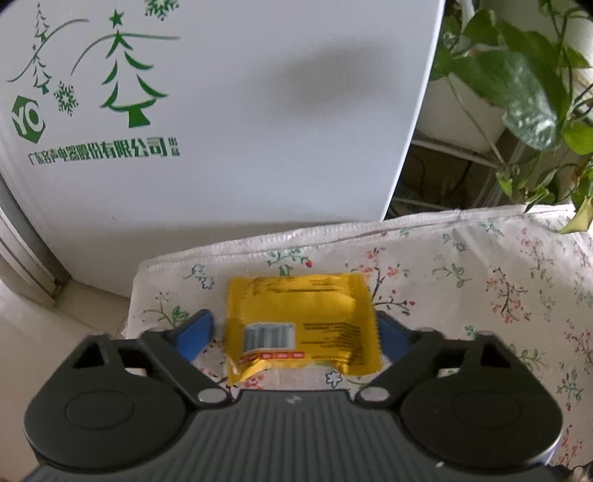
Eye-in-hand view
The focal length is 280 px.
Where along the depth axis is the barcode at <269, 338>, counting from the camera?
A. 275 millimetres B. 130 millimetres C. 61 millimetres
B
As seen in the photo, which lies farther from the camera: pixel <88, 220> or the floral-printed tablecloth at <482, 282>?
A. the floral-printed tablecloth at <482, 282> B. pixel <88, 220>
B
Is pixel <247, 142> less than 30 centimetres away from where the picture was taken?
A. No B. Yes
B
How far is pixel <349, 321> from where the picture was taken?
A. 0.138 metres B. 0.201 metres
A
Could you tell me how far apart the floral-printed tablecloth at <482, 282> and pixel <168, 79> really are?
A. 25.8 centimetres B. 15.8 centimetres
A
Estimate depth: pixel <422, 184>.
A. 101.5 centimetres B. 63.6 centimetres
B
